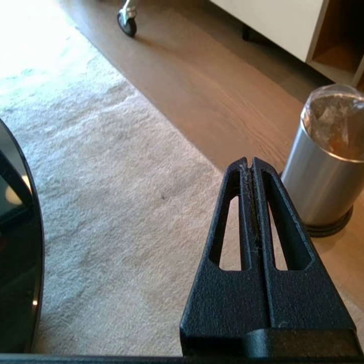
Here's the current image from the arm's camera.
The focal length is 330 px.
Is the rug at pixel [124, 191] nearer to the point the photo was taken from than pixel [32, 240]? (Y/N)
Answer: N
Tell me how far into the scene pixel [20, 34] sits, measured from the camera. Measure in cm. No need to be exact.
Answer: 141 centimetres
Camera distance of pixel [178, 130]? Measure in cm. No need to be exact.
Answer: 107 centimetres
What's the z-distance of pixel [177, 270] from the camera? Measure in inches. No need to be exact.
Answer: 32 inches
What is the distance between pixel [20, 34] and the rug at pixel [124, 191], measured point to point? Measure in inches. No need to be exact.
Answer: 36 inches
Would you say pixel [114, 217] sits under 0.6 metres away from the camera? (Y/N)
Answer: N
